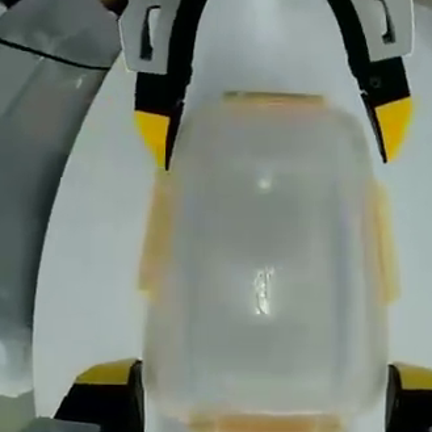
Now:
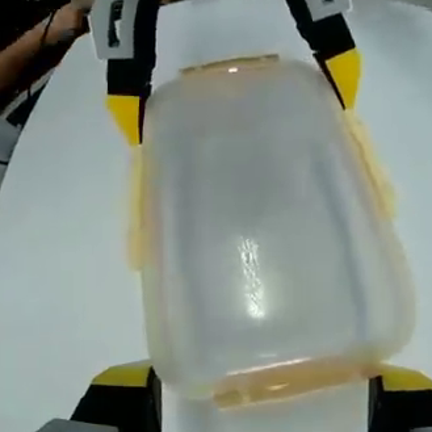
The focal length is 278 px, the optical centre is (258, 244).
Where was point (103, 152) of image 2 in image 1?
[235, 51]
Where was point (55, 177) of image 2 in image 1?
hidden
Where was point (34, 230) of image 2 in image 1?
hidden
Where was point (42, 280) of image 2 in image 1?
hidden
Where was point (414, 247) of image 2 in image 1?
out of view
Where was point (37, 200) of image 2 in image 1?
hidden
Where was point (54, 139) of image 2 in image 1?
hidden
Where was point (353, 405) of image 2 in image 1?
out of view
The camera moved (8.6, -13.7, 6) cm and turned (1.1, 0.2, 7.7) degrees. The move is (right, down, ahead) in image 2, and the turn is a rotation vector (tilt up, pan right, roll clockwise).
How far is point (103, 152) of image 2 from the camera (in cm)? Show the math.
In image 1: (235, 51)
Lens distortion: too large to triangulate
Estimated depth ≈ 22.1 cm
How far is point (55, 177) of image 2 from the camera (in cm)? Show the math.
In image 1: hidden, so can't triangulate
Estimated depth ≈ 21.7 cm
